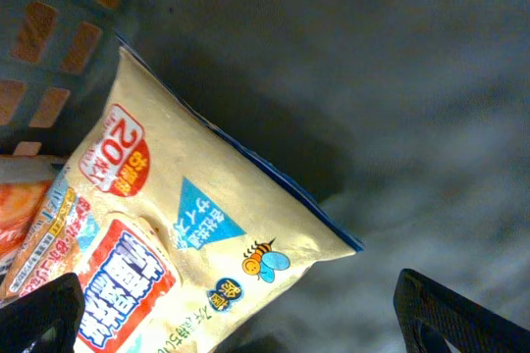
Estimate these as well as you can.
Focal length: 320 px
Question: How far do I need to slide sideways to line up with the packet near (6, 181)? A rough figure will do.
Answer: 4 inches to the left

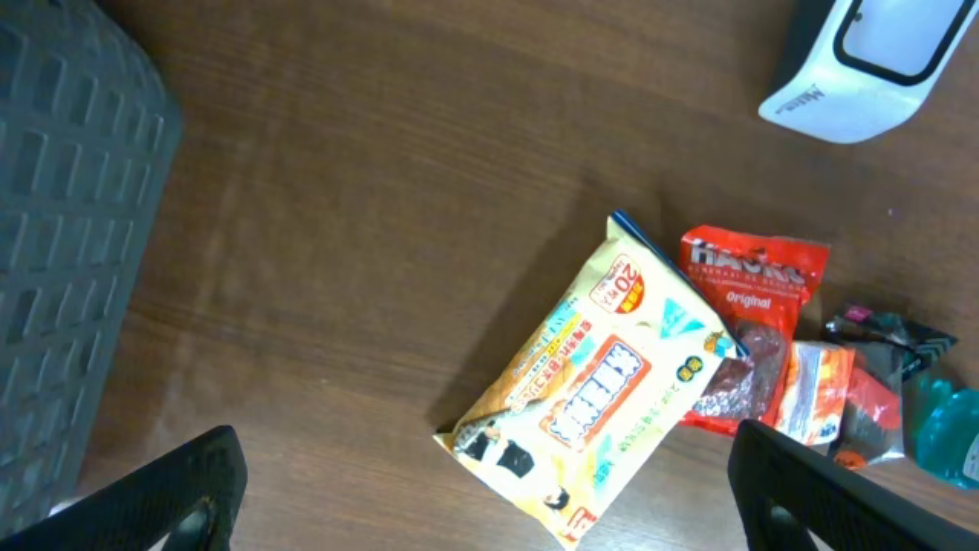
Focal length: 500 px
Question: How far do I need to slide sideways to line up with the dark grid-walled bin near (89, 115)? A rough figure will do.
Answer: 8 inches to the left

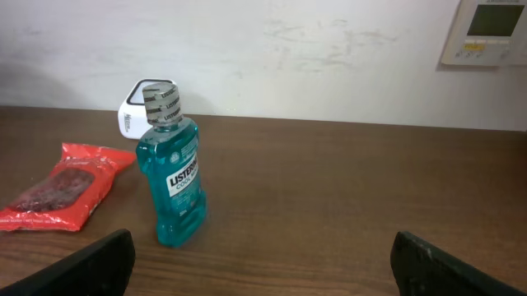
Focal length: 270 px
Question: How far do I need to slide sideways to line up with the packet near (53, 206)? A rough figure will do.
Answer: 10 inches to the left

